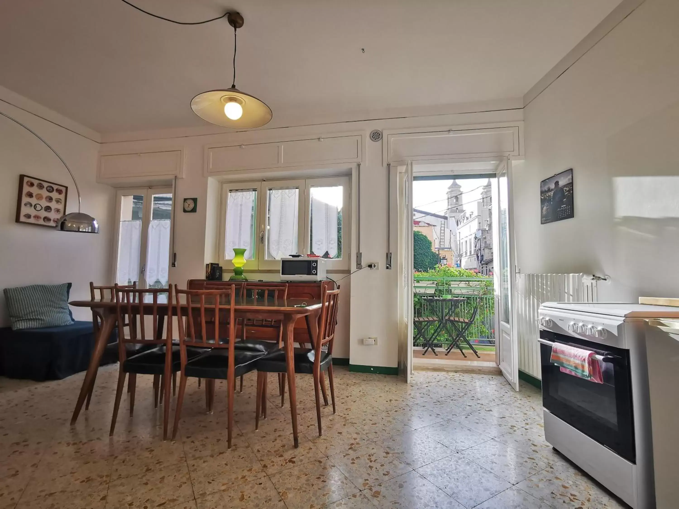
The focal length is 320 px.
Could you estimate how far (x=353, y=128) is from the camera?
355cm

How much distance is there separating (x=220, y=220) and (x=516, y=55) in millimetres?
3550

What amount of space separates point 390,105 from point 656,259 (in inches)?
103

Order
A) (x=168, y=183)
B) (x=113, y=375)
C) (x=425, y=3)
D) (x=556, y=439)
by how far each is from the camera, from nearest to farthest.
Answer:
(x=556, y=439) → (x=425, y=3) → (x=113, y=375) → (x=168, y=183)

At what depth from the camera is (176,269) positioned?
12.8ft

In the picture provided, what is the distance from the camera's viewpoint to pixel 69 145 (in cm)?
386

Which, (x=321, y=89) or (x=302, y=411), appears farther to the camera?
(x=321, y=89)

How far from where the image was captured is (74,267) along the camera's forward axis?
3.93 metres

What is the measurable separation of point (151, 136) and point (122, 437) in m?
3.60

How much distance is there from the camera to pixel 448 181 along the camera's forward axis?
156 inches

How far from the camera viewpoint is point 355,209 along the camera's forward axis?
3520 mm

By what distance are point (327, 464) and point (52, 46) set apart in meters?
3.71

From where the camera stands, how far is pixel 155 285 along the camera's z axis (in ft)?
13.8

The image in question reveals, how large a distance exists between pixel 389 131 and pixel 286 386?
9.10 ft

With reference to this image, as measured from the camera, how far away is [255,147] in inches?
150

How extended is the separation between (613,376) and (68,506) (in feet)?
7.91

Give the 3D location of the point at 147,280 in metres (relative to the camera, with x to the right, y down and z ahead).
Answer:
(-2.56, 0.35, 4.23)

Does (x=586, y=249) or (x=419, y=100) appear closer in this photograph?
(x=586, y=249)

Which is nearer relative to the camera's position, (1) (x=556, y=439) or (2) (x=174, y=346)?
(1) (x=556, y=439)

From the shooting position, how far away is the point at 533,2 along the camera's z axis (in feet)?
6.88

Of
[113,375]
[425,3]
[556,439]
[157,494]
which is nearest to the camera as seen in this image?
[157,494]

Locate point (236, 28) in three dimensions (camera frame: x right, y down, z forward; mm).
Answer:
(-757, -1661, 2328)

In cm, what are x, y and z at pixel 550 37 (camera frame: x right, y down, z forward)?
(160, -165, 241)
